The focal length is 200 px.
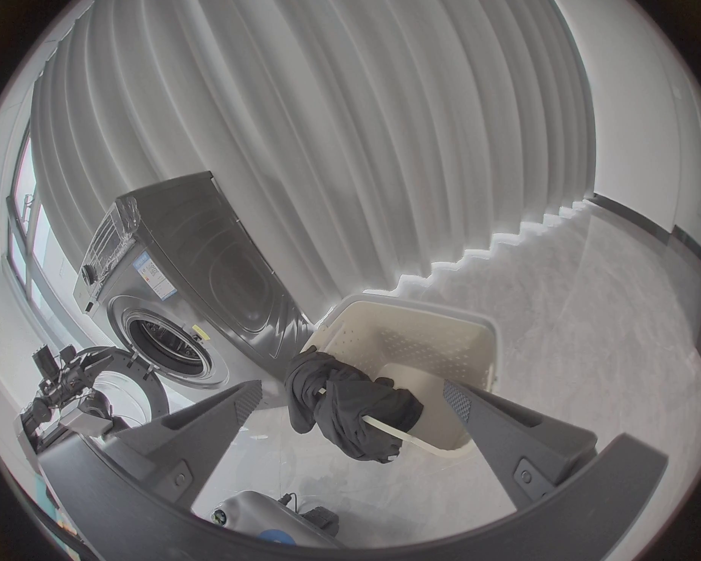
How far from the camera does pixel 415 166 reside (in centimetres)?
66.8

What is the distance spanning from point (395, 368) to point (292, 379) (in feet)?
1.360

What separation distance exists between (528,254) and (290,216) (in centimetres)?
116.7

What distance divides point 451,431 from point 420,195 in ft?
2.692

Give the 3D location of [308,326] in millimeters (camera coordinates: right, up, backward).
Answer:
(-202, -224, -926)

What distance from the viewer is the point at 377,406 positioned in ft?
1.046

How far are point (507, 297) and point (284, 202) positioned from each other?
0.976 m

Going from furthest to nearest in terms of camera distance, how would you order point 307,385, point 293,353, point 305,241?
point 305,241 → point 293,353 → point 307,385

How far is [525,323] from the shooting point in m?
0.570

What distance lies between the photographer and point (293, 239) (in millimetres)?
805

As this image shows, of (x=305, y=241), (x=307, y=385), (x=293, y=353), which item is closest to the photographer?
(x=307, y=385)

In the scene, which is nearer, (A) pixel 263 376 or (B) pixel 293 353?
(A) pixel 263 376

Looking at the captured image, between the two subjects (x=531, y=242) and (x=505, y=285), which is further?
(x=531, y=242)

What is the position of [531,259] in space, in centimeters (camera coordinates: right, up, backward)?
(91.3, 10.9, -76.7)

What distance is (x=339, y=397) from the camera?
1.006 feet

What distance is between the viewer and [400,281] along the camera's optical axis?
997 millimetres

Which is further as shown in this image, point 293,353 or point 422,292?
point 422,292

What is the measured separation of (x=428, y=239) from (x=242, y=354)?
84.9 centimetres

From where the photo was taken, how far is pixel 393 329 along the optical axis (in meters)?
0.529

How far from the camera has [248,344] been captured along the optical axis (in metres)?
0.493

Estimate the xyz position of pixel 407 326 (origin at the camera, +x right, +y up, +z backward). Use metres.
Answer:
(0.145, -0.116, -0.480)

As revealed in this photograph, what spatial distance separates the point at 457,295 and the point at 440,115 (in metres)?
0.745

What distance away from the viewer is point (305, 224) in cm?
71.2
